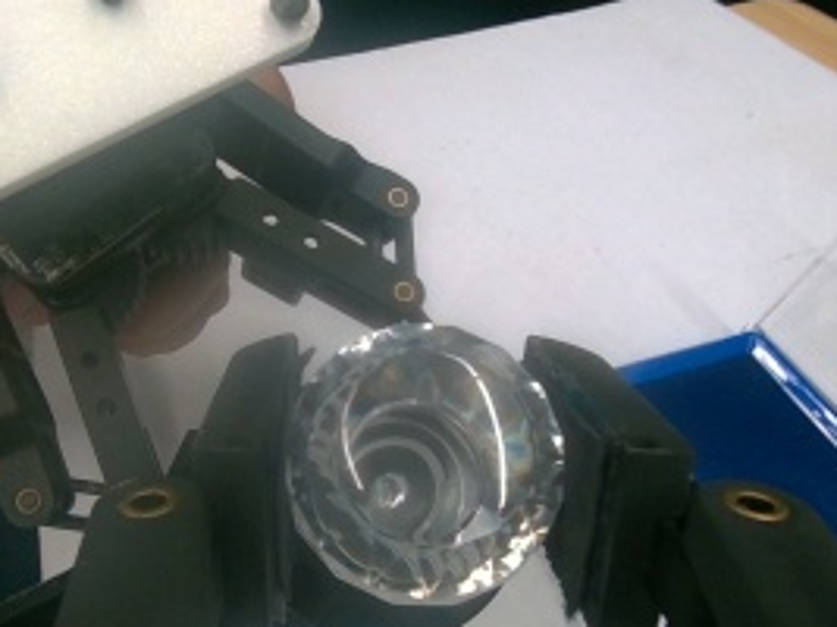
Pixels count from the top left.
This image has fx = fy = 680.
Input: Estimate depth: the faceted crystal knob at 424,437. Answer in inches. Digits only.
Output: 3.4
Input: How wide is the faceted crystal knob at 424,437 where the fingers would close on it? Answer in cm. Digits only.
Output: 3.4
